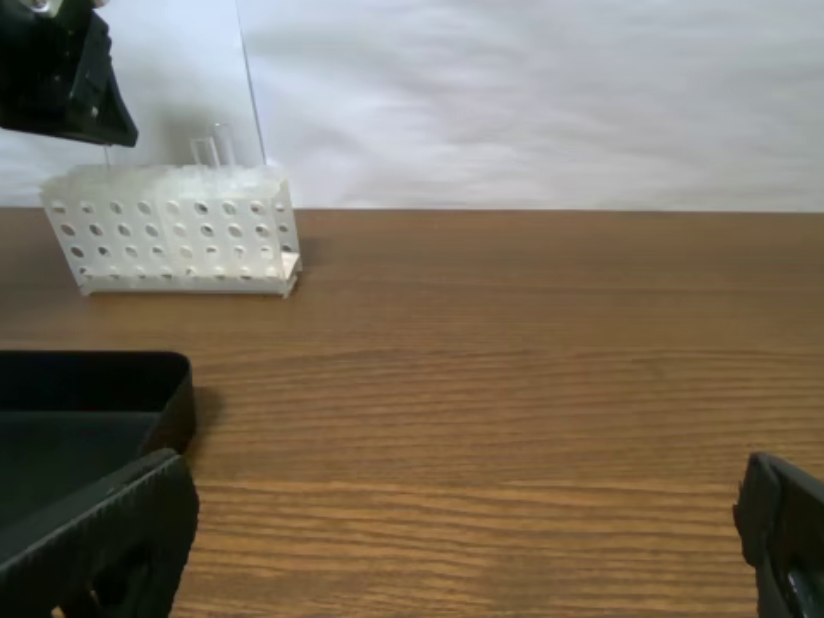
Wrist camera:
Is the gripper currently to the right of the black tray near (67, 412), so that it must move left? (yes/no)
yes

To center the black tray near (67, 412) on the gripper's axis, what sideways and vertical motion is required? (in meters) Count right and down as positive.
(-0.252, 0.146)

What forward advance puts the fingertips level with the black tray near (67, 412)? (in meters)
0.200

